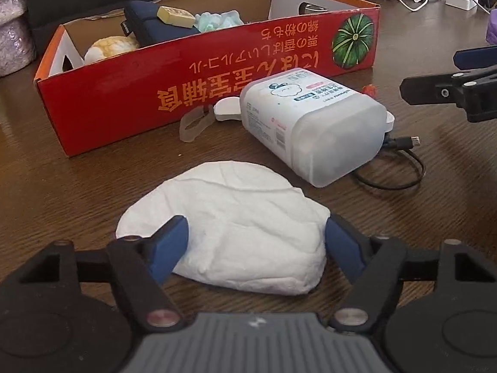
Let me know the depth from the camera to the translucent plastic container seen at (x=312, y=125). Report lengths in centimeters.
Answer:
17.5 cm
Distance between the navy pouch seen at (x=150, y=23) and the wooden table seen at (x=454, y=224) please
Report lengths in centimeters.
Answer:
28.5 cm
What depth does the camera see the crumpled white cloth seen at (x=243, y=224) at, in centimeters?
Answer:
14.8 cm
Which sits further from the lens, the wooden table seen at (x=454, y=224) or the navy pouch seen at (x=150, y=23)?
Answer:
The navy pouch
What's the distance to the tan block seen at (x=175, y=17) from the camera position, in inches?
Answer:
10.7 in
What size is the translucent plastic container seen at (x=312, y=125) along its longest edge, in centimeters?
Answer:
9.5 cm
